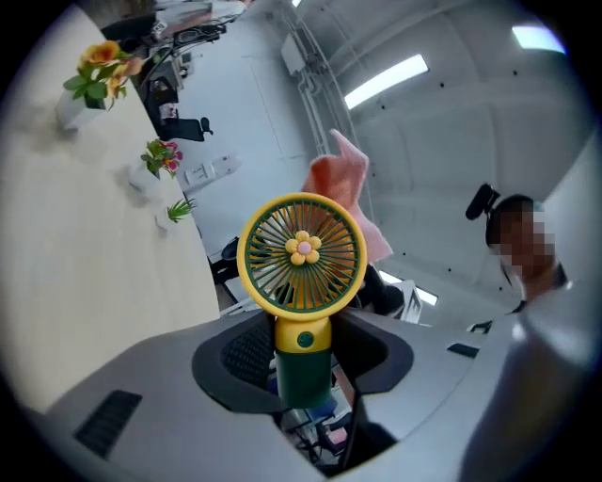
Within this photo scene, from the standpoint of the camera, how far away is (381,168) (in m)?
2.635

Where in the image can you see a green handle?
(304,362)

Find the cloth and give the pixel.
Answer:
(343, 184)

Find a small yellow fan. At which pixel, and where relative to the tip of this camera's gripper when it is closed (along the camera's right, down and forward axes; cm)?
(302, 251), offset (-0.7, -4.5, -1.2)

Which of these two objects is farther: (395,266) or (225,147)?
(395,266)

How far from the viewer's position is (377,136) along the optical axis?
7.484ft

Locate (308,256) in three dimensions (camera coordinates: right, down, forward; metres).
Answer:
(0.006, 0.012, 0.098)

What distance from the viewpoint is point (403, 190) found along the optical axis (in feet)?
8.038

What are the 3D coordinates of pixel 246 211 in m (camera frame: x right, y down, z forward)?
(-1.036, -0.533, 2.610)

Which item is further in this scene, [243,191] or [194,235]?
[243,191]

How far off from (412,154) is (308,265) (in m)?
3.084

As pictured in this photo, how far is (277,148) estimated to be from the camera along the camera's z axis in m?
2.591

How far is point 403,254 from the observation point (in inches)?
120.06

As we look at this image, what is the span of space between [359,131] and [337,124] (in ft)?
1.734

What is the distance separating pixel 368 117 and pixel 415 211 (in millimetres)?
2110

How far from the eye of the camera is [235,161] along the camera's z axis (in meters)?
2.156

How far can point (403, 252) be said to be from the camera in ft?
9.926

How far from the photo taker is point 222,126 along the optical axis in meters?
2.005

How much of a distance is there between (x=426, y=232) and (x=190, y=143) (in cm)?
474.3

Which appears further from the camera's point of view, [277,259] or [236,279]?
[236,279]
